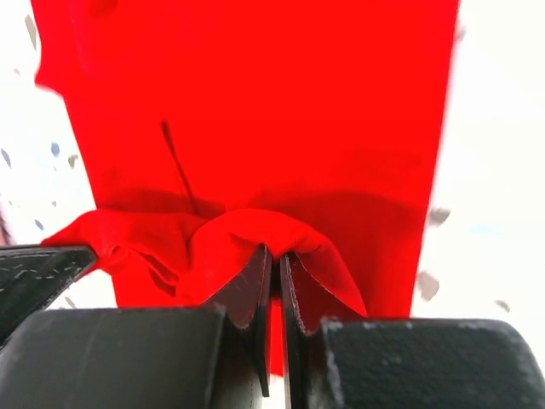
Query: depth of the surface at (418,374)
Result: roughly 30 millimeters
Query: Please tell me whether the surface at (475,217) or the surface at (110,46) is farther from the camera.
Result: the surface at (110,46)
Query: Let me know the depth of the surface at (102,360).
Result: roughly 31 millimeters
